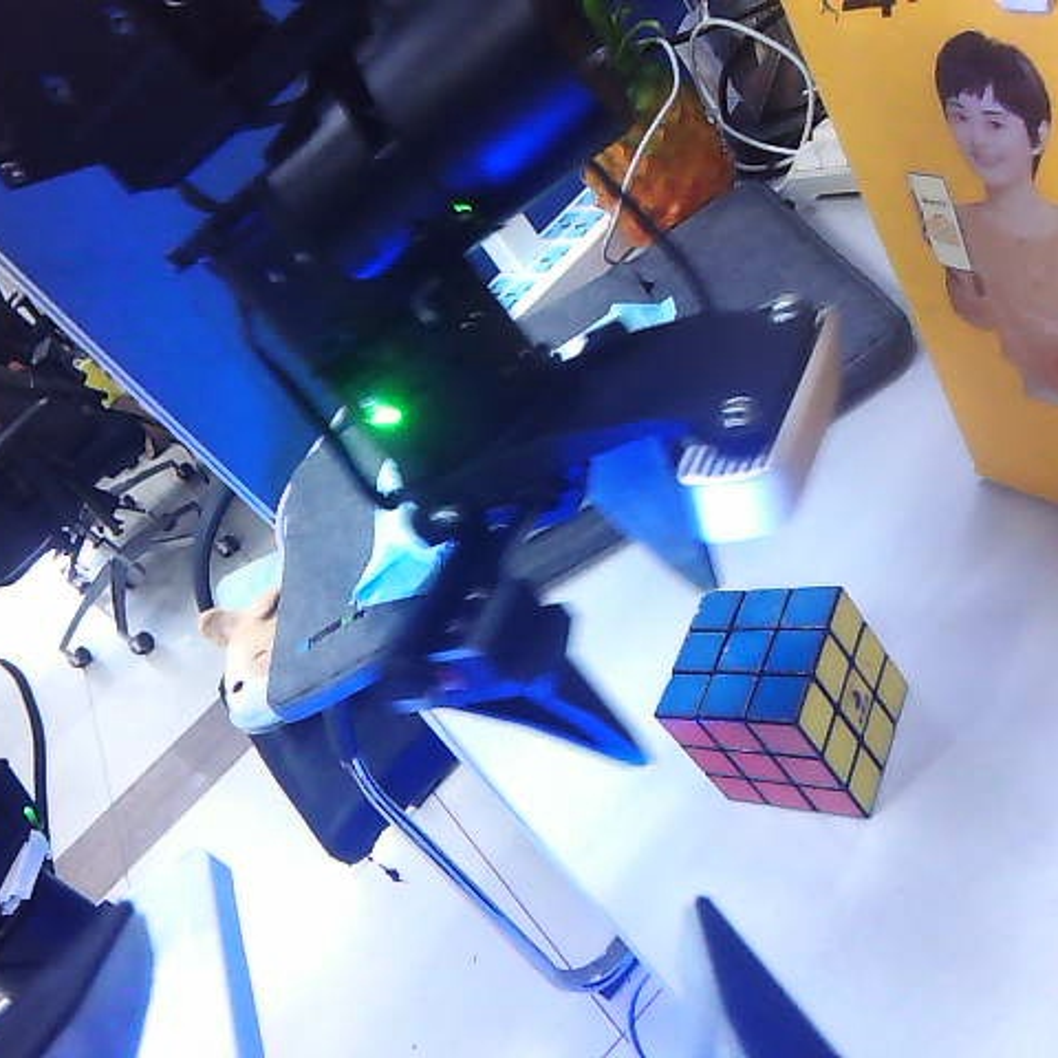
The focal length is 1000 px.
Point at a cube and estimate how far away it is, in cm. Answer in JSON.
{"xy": [785, 695], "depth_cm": 32.8}
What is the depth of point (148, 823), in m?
2.357
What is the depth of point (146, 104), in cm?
22.6
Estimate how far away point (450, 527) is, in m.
0.282
